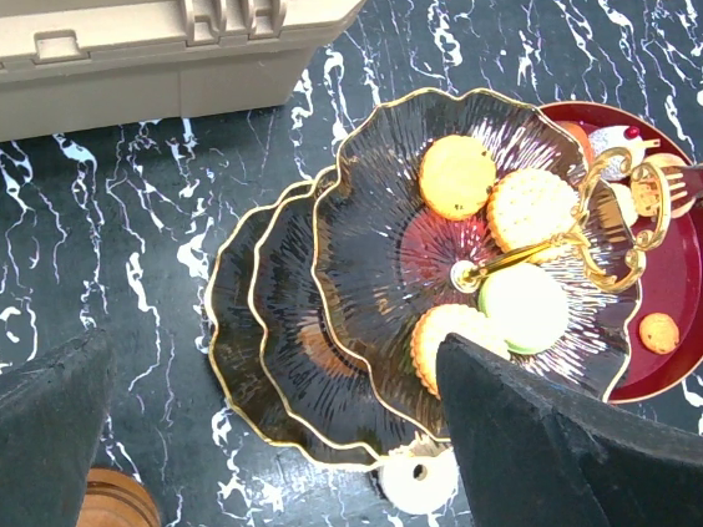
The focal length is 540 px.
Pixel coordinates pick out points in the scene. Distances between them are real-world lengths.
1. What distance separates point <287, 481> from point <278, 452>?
1.0 inches
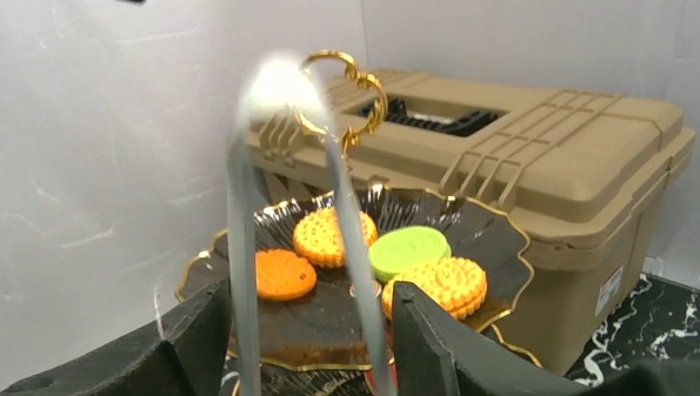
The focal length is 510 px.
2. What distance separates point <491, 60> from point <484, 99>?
5.8 inches
